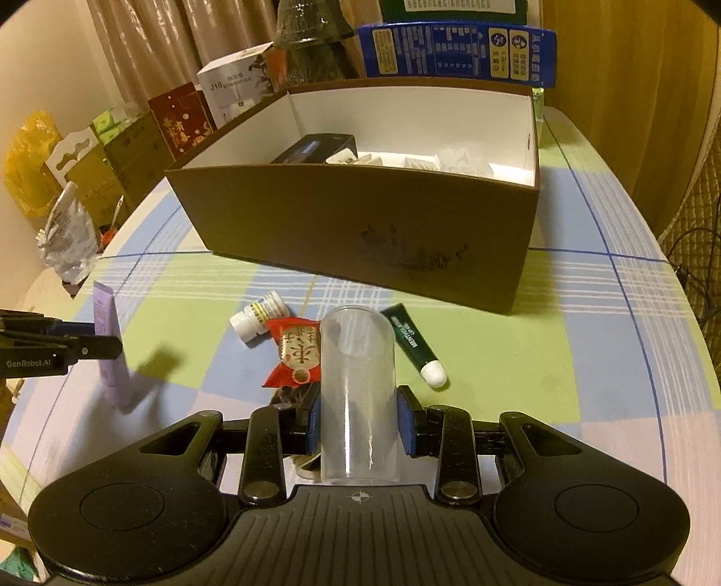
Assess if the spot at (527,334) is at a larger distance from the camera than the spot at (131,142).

no

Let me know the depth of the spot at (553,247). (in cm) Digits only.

29.1

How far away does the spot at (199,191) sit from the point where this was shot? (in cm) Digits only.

28.7

